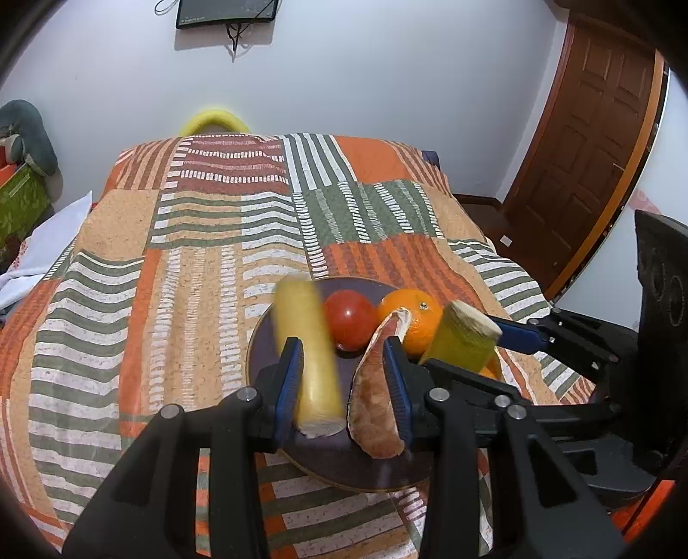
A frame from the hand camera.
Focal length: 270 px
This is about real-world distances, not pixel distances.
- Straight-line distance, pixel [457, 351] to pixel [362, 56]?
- 1291 millimeters
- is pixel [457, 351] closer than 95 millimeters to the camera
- no
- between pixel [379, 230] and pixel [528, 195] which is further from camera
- pixel [528, 195]
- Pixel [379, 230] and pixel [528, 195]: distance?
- 1970 millimeters
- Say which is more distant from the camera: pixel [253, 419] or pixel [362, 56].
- pixel [362, 56]
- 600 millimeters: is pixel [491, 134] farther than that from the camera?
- yes
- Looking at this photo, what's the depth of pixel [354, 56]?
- 884 millimeters
